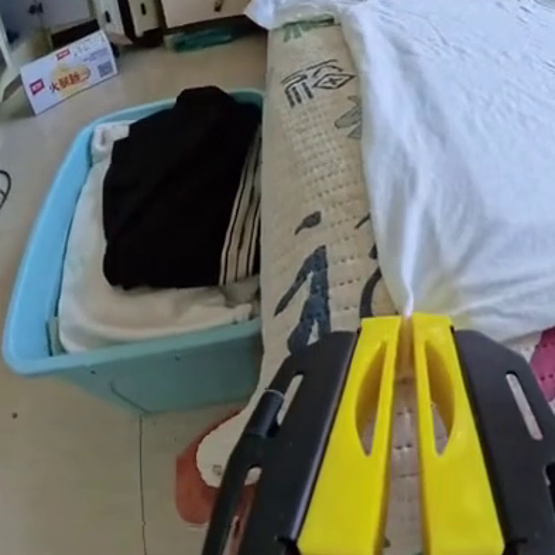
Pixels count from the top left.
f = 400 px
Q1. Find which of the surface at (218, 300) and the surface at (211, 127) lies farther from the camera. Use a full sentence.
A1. Checking the surface at (218, 300) against the surface at (211, 127), the farther from the camera turns out to be the surface at (211, 127).

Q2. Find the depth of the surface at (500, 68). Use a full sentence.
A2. In this image, the depth of the surface at (500, 68) is roughly 14.6 in.

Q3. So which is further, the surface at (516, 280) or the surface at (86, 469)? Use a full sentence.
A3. Of the surface at (516, 280) and the surface at (86, 469), the camera is farther from the surface at (86, 469).

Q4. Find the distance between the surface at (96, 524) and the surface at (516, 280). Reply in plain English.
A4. Straight-line distance, the surface at (96, 524) to the surface at (516, 280): 34.6 in.

